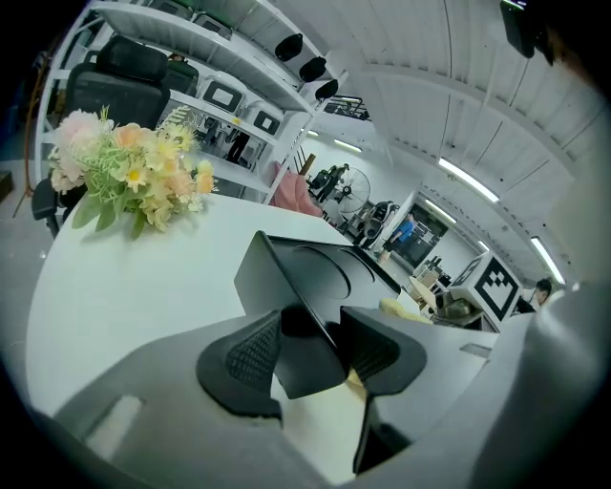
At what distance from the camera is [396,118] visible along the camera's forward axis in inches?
82.88

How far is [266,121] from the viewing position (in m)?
1.019

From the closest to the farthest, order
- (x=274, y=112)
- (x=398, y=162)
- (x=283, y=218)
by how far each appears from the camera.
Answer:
(x=283, y=218), (x=274, y=112), (x=398, y=162)

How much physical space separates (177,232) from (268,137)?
1.194 metres

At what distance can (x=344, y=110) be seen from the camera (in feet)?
12.354

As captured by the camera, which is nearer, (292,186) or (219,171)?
(219,171)

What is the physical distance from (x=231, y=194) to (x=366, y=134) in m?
4.315

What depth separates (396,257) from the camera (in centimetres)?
570.1

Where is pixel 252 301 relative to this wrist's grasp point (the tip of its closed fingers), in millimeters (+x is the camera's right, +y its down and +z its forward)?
(-54, -1, 6)

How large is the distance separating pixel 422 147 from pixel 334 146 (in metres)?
3.104

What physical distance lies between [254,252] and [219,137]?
19.390 feet

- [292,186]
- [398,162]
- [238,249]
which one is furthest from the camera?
[398,162]

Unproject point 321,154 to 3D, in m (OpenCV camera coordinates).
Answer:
(0.574, -3.266, 4.952)

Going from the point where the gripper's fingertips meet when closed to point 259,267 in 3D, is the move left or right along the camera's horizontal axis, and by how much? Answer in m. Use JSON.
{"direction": "left", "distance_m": 0.046}

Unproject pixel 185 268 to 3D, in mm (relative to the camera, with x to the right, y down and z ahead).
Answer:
(-138, 32, 137)

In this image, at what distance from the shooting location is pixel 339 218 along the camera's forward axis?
7.493ft

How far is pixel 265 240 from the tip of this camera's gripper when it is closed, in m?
0.068

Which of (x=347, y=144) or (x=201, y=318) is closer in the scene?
(x=201, y=318)

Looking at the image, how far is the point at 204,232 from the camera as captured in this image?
19.9 centimetres

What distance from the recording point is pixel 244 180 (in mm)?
1218

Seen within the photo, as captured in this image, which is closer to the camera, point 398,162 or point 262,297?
point 262,297

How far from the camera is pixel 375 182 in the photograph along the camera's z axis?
413.7cm

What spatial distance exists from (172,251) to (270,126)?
4.593 feet

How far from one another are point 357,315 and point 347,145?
5.630 meters

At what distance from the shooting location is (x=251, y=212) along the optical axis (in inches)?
13.79

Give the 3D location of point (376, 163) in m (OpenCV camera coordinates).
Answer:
(2.261, -2.474, 4.046)
